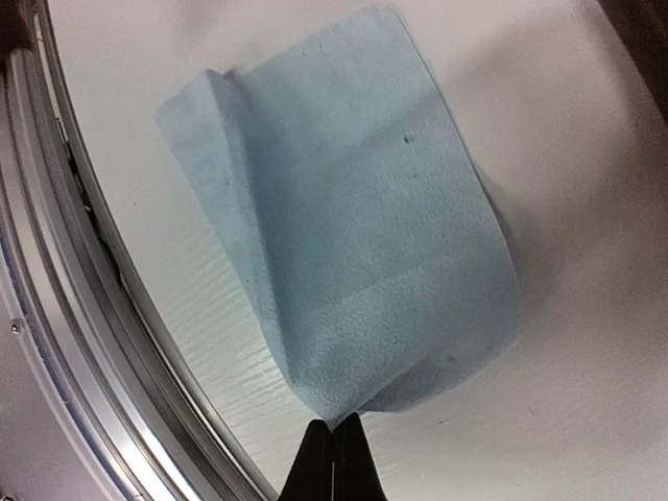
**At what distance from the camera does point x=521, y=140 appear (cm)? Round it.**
Its depth is about 9 centimetres.

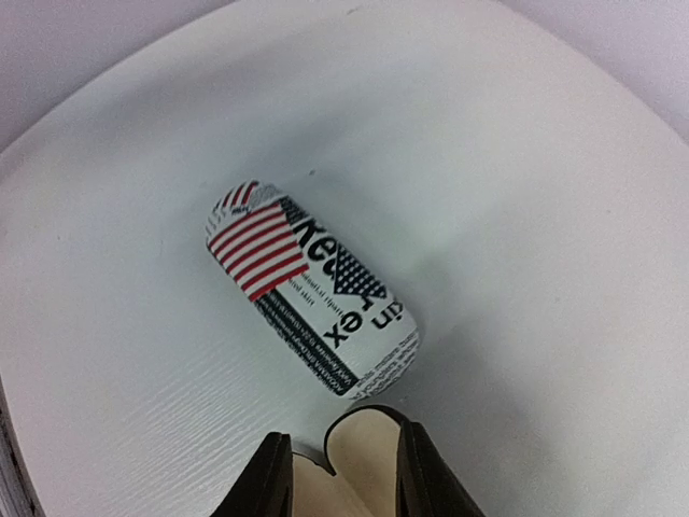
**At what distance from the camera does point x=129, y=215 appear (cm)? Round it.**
Its depth is about 28 centimetres.

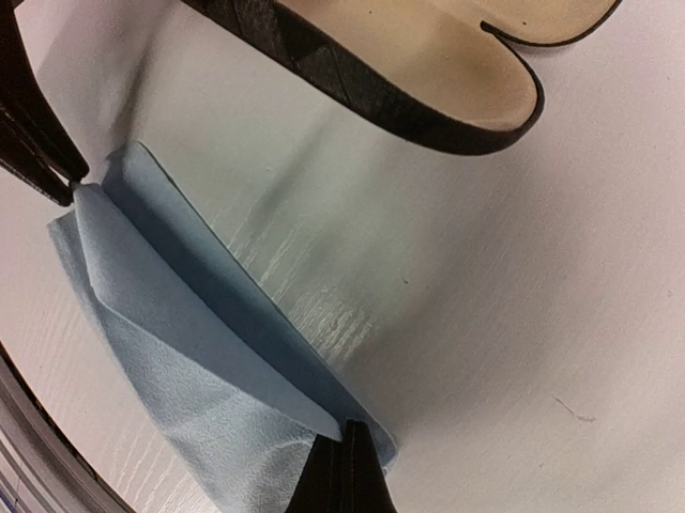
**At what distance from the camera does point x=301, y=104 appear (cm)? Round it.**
Its depth is about 10 centimetres.

